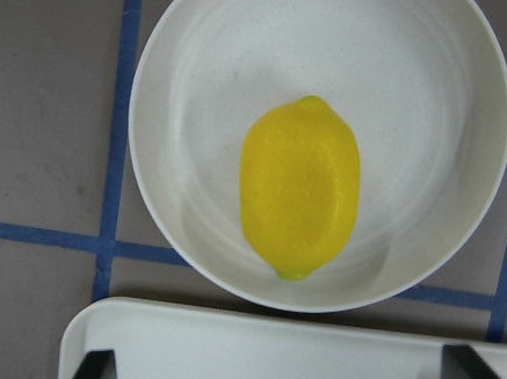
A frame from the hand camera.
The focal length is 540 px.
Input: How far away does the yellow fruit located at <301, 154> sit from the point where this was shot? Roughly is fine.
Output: 25 cm.
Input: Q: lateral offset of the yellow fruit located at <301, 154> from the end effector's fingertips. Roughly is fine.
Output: Right 2 cm.
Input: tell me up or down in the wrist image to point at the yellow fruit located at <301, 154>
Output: Up.
